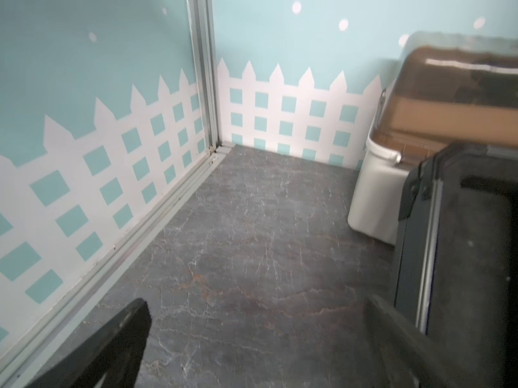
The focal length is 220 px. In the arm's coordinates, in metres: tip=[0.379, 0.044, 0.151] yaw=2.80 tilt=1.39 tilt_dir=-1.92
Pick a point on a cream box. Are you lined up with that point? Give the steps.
Cream box: at (376, 201)
Going straight down, the gripper lands: below the image
Offset right in the image ≈ 0.149 m
Offset up in the image ≈ 0.155 m
Image right, in the arm's axes = (cos(yaw), sin(yaw)) = (cos(2.80), sin(2.80)) = (-0.942, 0.335)
Image up, in the arm's axes = (-sin(yaw), cos(yaw)) = (-0.335, -0.942)
Move = offset right × image right + offset up × image up = 0.149 × (-0.942, 0.335) + 0.155 × (-0.335, -0.942) = (-0.192, -0.096) m
Goal = tip + move = (0.379, 0.044) + (-0.192, -0.096) = (0.187, -0.052) m
Distance to move = √((-0.192)² + (-0.096)²) = 0.215 m
Lined up (within 0.02 m)? 0.215 ≥ 0.02, so no
